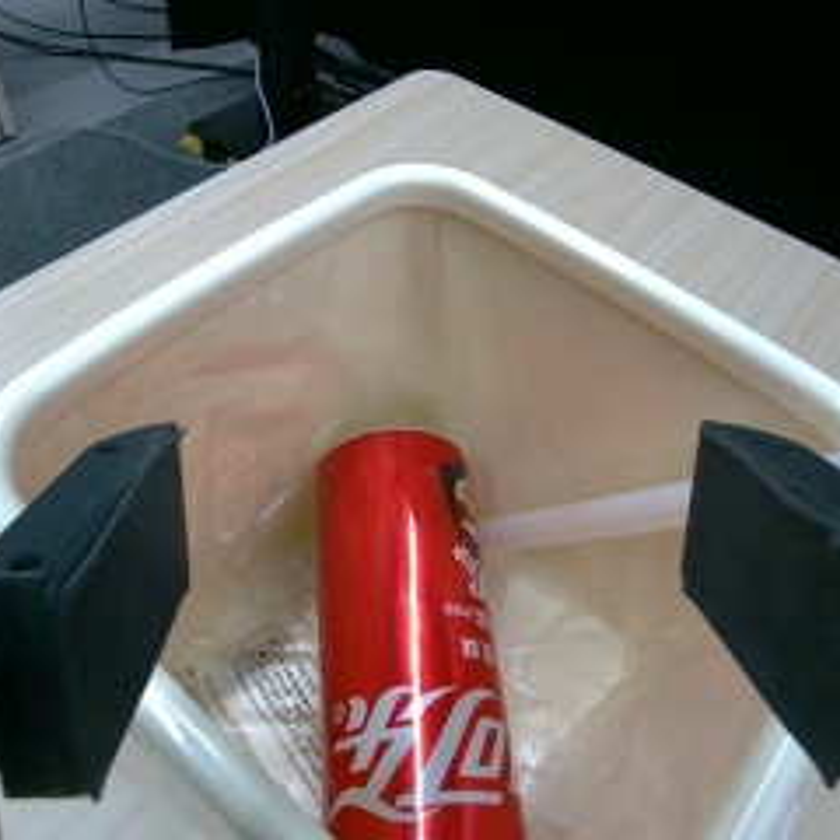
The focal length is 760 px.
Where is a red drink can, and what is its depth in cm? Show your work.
Pixel: (411, 649)
Edge pixels: (319, 638), (491, 634)
Apparent size = √((491 - 319)² + (638 - 634)²) = 172 px
Real size ≈ 5.2 cm
Depth = focal length × real size / apparent size = 760 × 5.2 / 172 = 23.0 cm
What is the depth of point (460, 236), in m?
0.223
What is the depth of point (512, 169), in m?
0.483
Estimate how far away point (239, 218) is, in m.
0.433
